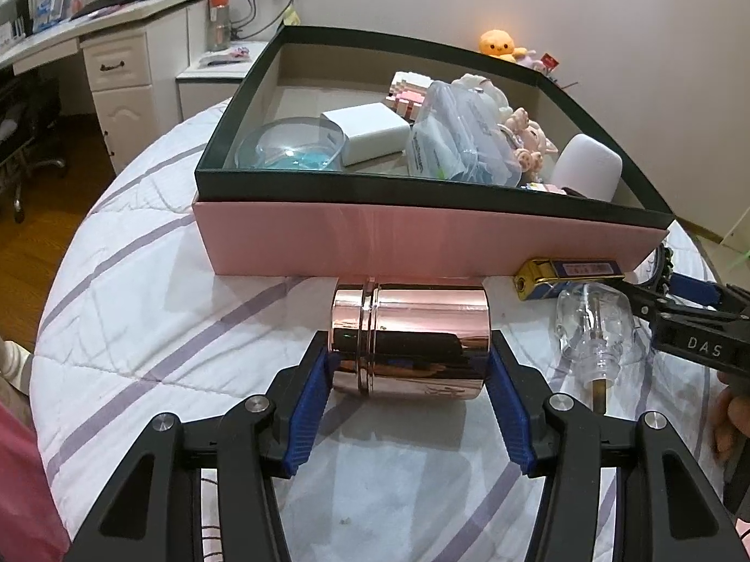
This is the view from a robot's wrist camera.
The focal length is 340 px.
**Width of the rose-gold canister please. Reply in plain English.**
From the image, the width of the rose-gold canister is estimated at 0.052 m.

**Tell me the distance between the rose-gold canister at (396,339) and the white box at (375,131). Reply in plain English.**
The distance separating the rose-gold canister at (396,339) and the white box at (375,131) is roughly 0.143 m.

